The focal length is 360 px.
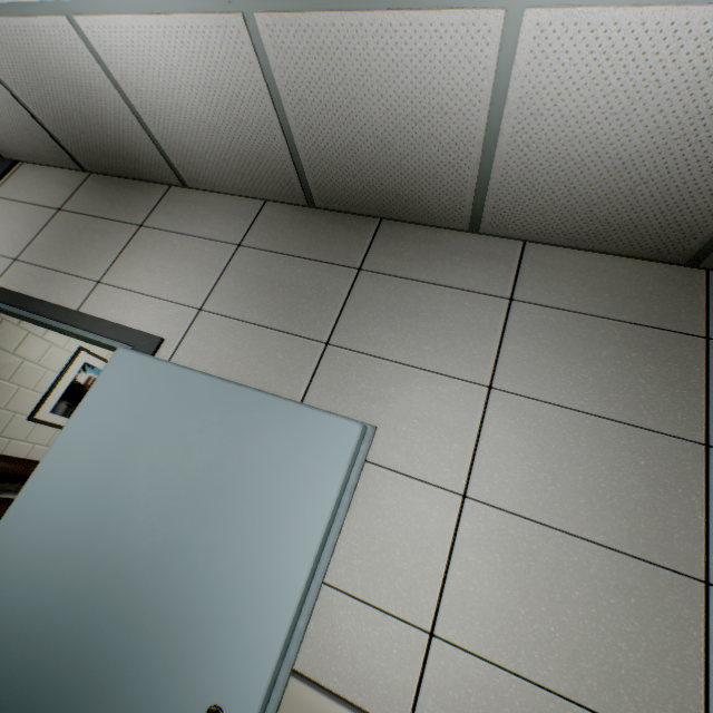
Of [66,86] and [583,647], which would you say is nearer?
[583,647]

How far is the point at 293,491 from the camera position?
4.39ft

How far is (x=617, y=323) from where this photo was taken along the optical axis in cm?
164

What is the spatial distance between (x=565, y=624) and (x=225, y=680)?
114 centimetres

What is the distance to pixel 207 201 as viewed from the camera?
247cm

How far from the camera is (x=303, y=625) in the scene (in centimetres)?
119

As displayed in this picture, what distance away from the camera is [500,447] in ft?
4.91

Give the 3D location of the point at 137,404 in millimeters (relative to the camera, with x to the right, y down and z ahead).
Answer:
(-1043, 231, 1699)

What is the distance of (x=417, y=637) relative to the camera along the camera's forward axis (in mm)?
1270

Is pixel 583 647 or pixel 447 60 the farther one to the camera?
pixel 447 60

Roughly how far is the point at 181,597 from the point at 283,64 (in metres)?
2.14

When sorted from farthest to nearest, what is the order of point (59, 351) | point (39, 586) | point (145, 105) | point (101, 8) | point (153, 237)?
point (59, 351) → point (153, 237) → point (145, 105) → point (101, 8) → point (39, 586)

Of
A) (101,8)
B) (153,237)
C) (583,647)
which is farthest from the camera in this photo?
(153,237)

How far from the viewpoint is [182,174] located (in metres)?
2.42

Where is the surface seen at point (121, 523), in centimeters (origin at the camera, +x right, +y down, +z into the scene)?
(-95, 68, 145)

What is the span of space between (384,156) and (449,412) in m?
1.27

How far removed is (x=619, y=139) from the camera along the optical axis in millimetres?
1326

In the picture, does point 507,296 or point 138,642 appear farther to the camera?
point 507,296

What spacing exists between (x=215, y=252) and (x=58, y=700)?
2100 millimetres

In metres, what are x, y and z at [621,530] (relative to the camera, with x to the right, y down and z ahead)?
(0.97, 0.64, 1.31)

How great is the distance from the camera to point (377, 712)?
3.94ft

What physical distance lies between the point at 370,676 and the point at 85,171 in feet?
12.3

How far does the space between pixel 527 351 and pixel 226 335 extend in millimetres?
1539
